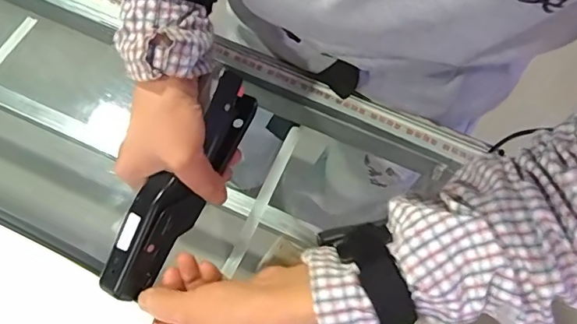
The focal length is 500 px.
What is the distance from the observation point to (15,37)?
46.0 cm

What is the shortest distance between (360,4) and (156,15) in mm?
150

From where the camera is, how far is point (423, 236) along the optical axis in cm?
27.7

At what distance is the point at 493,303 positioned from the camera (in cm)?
27.7

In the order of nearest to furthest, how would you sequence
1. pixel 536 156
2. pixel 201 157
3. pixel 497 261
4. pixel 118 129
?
pixel 497 261
pixel 536 156
pixel 201 157
pixel 118 129

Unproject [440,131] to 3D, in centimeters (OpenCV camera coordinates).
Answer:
(13.5, -2.7, 44.1)

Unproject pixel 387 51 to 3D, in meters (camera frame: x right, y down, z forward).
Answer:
(0.055, -0.062, 0.279)

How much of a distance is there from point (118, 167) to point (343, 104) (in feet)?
0.671

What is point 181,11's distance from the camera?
1.097 ft

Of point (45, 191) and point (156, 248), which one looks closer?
point (156, 248)

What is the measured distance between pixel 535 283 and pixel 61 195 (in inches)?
50.65

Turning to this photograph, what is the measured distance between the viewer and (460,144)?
1.424 ft

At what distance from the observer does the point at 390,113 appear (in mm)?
441

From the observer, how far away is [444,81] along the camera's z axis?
41.5 centimetres

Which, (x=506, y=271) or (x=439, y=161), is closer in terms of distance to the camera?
(x=506, y=271)

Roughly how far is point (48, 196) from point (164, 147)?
1.125 m

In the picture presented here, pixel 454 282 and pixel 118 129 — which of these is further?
pixel 118 129

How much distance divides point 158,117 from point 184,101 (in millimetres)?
20

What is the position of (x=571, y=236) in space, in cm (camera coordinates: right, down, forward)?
(14.7, 3.9, 25.9)

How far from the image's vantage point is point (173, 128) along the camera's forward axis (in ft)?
1.075

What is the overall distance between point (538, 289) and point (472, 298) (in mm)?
34

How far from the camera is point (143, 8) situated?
32.4cm

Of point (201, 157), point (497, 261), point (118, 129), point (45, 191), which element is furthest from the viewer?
point (45, 191)
